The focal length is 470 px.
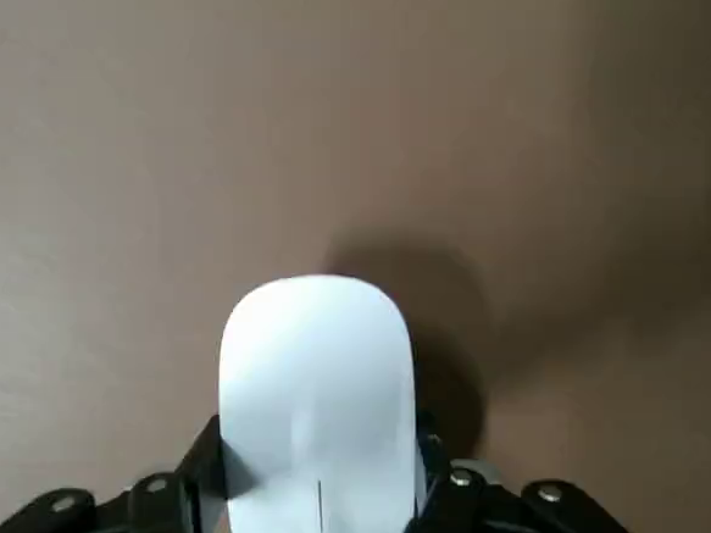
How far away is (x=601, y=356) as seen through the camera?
0.18 meters

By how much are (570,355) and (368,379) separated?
8.8 cm

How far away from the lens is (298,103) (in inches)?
6.47

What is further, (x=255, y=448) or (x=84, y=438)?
(x=84, y=438)

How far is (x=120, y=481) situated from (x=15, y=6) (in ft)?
0.58

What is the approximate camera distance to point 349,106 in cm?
16.5

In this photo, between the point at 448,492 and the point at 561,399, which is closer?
the point at 448,492

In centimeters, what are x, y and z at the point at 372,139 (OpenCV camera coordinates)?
(0.6, -4.5, 16.7)

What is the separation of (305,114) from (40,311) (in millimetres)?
122

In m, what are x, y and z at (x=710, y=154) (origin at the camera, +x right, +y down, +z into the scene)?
(0.128, -0.041, 0.171)

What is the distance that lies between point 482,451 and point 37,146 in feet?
0.66

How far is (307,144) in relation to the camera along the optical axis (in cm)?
16.7

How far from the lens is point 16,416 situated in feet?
0.58

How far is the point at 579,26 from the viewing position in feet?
0.54

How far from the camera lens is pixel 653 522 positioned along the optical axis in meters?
0.19

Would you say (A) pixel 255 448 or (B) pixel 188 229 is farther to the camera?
(B) pixel 188 229

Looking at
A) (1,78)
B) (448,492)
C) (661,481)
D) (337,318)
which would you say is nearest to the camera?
(448,492)

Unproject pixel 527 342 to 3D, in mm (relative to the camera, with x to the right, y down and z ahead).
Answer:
(65, 29, 179)

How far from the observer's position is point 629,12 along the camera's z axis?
0.534ft

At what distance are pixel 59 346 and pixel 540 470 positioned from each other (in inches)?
7.55

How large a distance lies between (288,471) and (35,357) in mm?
109

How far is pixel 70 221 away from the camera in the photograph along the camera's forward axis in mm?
168

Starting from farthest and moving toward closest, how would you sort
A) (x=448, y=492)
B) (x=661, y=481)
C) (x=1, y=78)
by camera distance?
(x=661, y=481) → (x=1, y=78) → (x=448, y=492)
